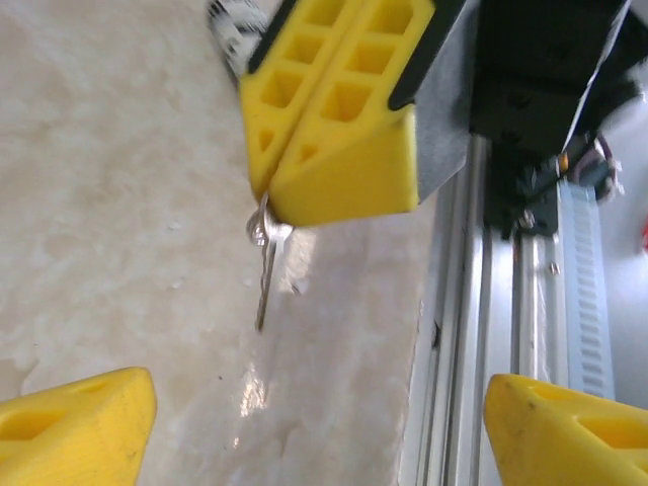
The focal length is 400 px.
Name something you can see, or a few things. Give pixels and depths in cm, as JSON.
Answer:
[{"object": "key", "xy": [266, 274], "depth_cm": 31.8}]

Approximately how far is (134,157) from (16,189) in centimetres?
9.4

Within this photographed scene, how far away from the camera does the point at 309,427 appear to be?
0.922ft

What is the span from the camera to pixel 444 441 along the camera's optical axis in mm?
288

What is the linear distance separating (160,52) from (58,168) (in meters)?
0.16

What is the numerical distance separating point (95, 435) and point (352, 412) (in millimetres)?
242

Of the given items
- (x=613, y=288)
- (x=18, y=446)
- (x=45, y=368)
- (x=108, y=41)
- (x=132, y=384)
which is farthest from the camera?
(x=108, y=41)

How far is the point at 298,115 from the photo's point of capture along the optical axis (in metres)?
0.10

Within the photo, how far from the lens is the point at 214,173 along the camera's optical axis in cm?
35.3

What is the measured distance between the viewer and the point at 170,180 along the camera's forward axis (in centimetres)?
34.5

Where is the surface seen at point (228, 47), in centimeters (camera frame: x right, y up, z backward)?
(-8.4, 18.8, -37.4)

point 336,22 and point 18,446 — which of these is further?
point 336,22

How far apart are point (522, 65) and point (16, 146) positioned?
15.34 inches

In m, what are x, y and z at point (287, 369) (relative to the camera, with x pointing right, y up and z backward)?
(-0.022, -0.091, -0.295)

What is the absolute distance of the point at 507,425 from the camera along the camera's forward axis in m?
0.09

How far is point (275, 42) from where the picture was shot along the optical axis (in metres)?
0.11

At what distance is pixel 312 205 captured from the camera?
0.327 ft

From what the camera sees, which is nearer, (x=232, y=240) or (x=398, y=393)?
(x=398, y=393)
